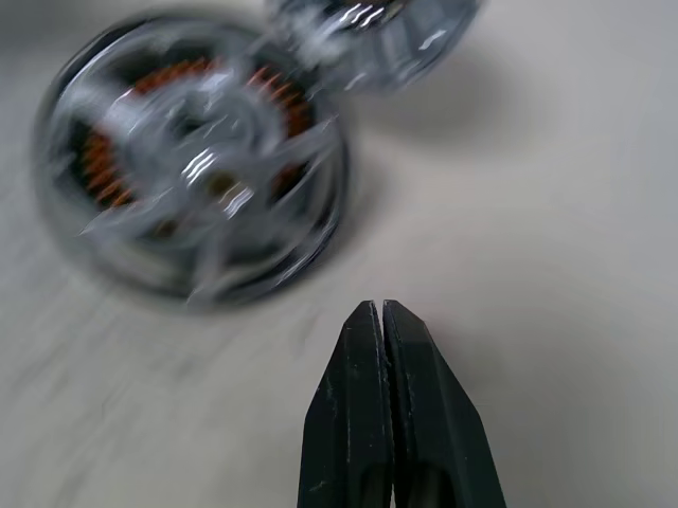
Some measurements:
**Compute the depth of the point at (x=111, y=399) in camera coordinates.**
0.133 metres.

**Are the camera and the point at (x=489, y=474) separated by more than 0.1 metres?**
Nope.

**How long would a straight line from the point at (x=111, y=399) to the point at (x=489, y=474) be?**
0.121 metres.

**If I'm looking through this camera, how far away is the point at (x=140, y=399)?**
0.133 metres.

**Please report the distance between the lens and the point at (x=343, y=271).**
0.147 metres.

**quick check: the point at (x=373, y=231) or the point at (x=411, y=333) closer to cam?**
The point at (x=411, y=333).

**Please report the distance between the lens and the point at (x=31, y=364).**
0.136 metres.

